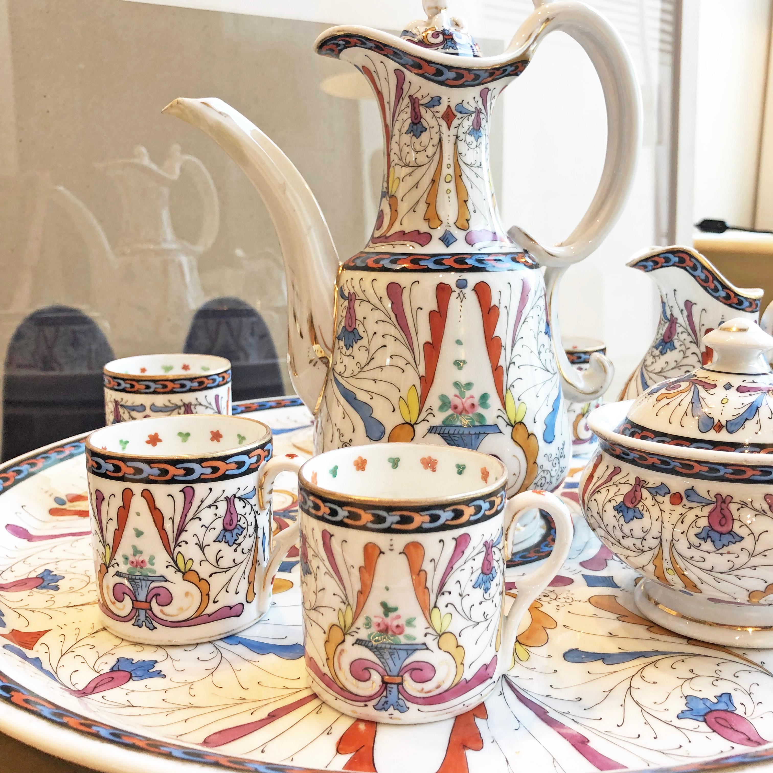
Question: How far apart are the cup handle at x=543, y=571 and the teapot spout at x=291, y=232 in real space, point to point in cm?
Answer: 14.0

Question: By how much does the camera's distance to point x=90, y=277 exceed its distance to the teapot spout at x=291, y=232 in cm?
Answer: 18.3

Question: What's the distance from my viewpoint to the cup handle at x=543, y=571 in cm?
Answer: 32.0

Question: How far is point x=406, y=333 from me, looking through this camera in cm?
Answer: 35.4

Question: How far back from the lens is the white porcelain cup at x=412, y=577 in cm?
Answer: 29.9

